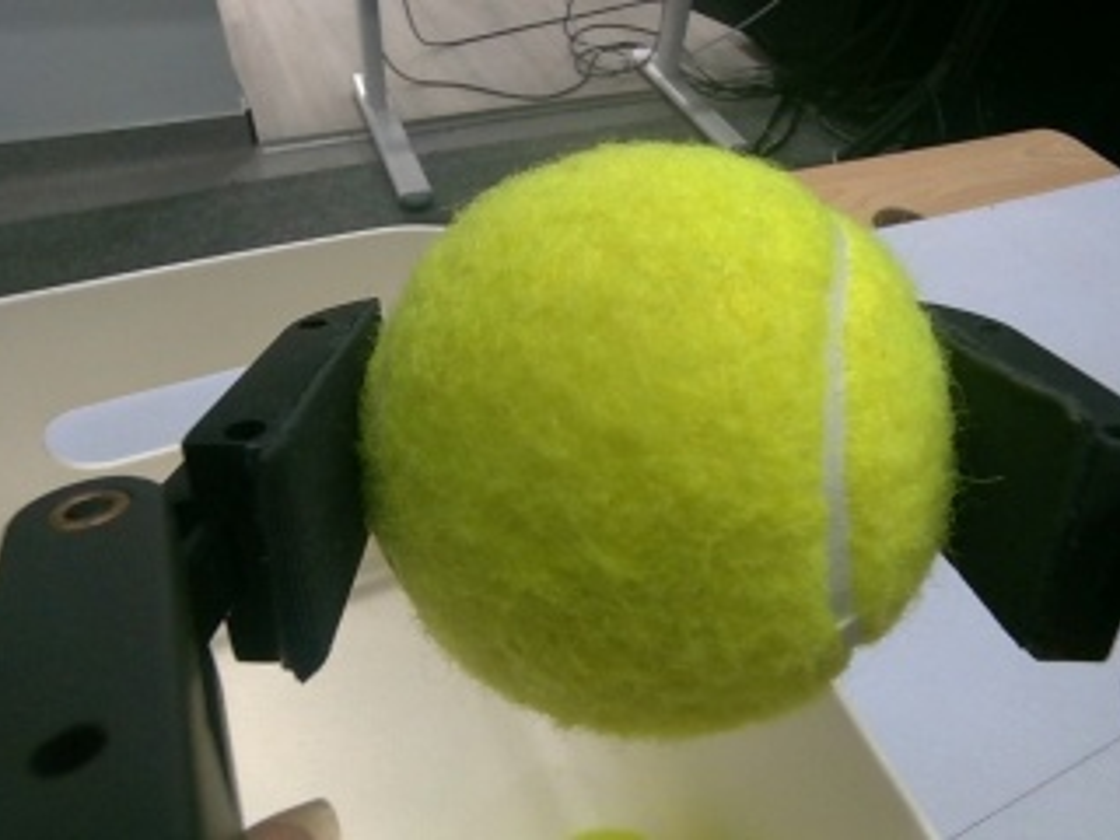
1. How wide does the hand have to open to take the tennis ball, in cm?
6.8 cm
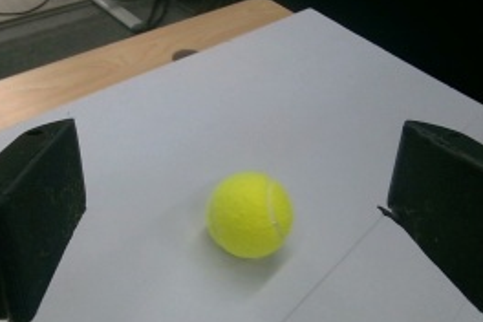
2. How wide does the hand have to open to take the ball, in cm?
6.4 cm
